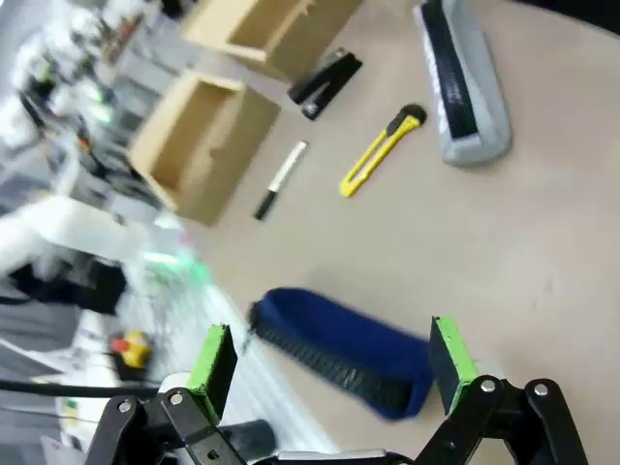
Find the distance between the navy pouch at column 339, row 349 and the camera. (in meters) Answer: 0.319 m.
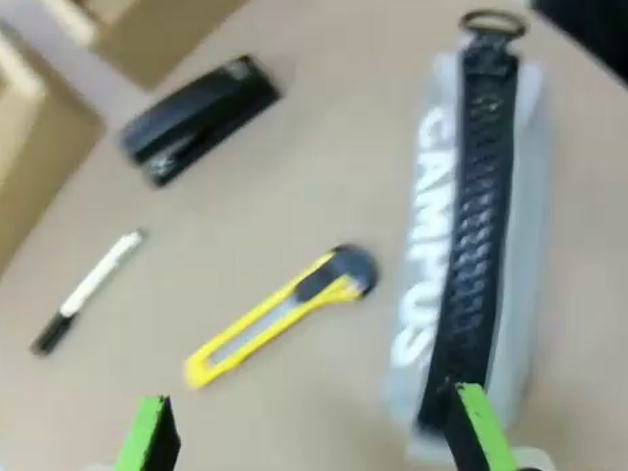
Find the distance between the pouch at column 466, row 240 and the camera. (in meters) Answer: 0.211 m.
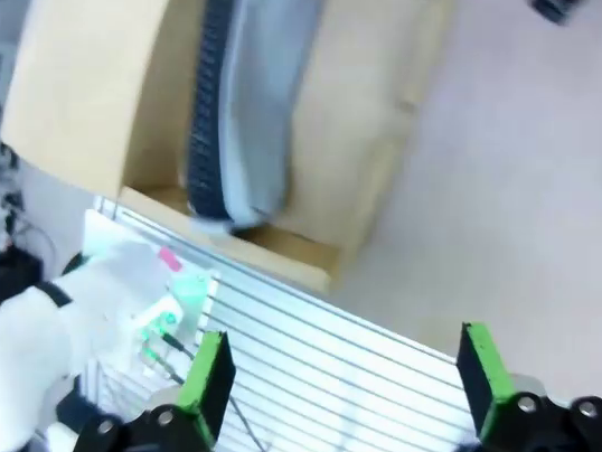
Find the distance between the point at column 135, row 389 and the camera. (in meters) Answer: 0.646 m.
